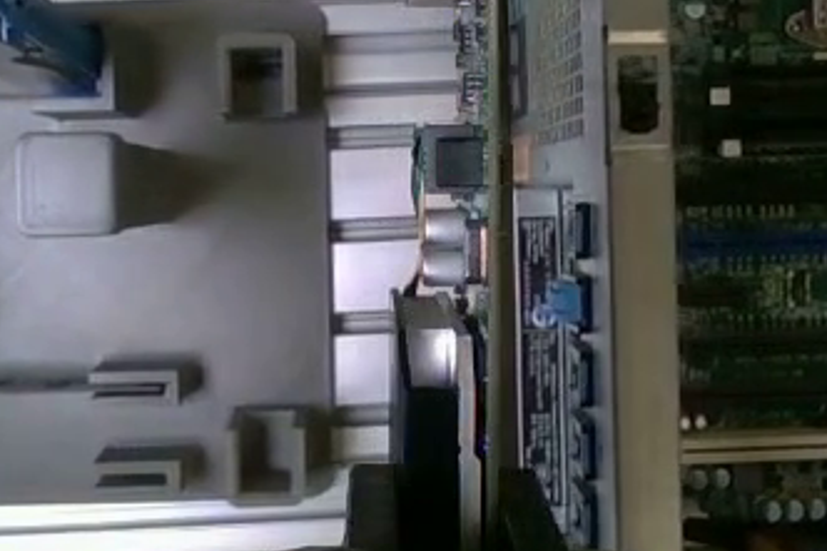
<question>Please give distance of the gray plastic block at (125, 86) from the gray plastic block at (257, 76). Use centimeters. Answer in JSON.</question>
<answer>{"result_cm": 5.4}</answer>
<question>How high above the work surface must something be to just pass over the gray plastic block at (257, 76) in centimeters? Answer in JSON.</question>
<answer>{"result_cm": 4.5}</answer>
